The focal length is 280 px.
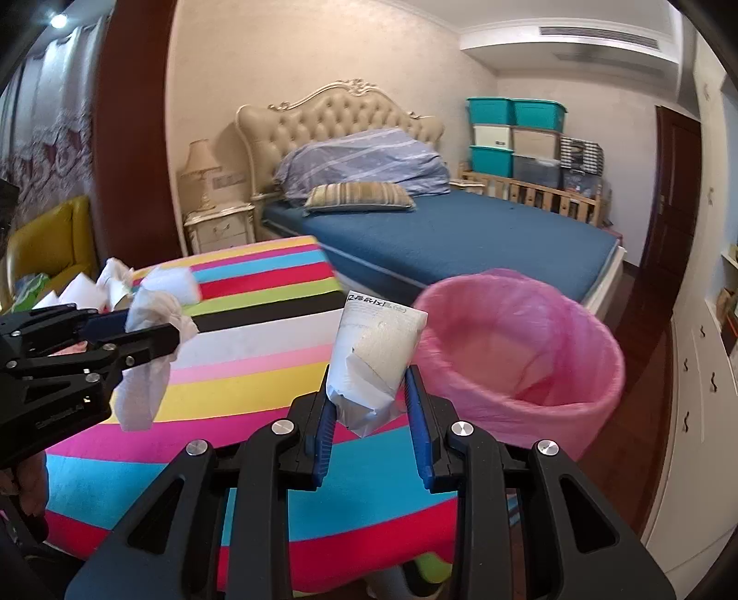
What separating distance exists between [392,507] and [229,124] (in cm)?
223.0

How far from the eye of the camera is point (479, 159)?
9.473 feet

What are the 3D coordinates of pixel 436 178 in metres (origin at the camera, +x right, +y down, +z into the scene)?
(0.500, -0.962, 1.985)

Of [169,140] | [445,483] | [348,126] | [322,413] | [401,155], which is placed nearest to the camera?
[445,483]

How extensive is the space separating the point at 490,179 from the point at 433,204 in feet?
6.083

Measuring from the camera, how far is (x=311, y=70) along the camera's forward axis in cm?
168.0

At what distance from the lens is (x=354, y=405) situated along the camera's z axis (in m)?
0.098

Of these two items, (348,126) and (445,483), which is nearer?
(445,483)

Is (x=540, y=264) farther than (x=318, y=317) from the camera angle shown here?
Yes

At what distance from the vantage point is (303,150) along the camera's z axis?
1.544 metres

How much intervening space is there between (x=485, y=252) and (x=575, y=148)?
2344mm

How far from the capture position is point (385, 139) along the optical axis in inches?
70.35

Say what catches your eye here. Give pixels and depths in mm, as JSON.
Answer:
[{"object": "bin", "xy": [517, 351], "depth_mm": 363}, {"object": "paper packet", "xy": [376, 356], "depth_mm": 114}]

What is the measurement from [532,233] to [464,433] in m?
1.300

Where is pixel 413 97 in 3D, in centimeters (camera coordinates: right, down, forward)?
(42.8, -209.2, 229.4)

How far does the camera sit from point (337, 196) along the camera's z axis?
1.306 metres

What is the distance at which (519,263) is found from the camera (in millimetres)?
782

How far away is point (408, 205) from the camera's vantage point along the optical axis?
132.7 cm
